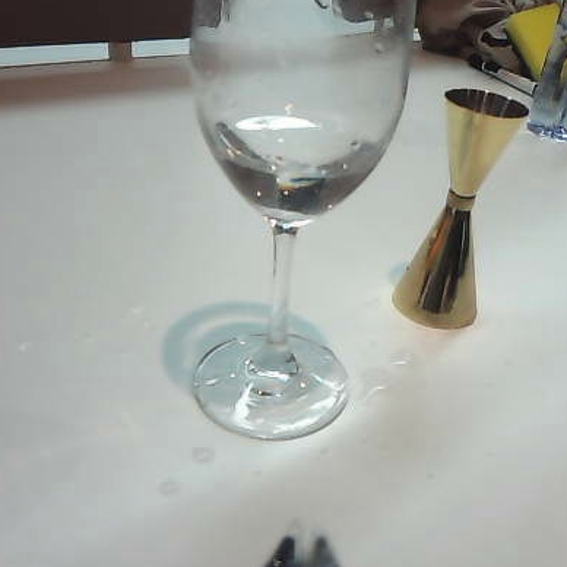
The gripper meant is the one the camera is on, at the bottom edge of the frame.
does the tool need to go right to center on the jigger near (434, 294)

Yep

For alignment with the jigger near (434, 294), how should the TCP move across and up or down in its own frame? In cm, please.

Right: 4.5 cm, down: 10.3 cm

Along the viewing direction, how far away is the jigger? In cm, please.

37.9 cm

